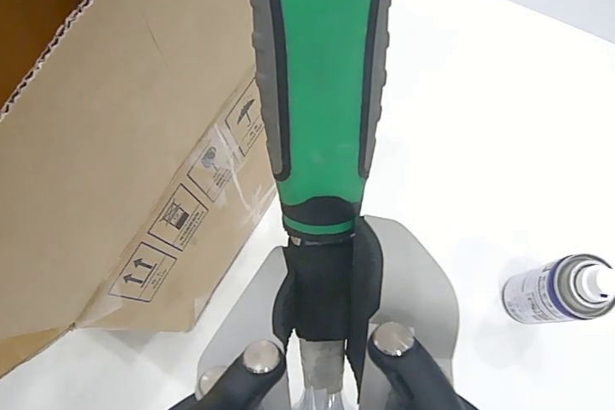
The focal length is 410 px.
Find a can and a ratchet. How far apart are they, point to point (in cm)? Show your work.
Can: at (558, 291), depth ≈ 26.6 cm
Ratchet: at (323, 38), depth ≈ 8.0 cm
Offset in the image plane ≈ 16.7 cm
Depth offset = 26.6 − 8.0 = 18.6 cm
Distance = √(offset in the image plane² + depth offset²) = √(16.7² + 18.6²) = 25.0 cm
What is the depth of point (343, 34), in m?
0.080
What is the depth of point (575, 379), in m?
0.340
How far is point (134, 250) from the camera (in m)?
0.208
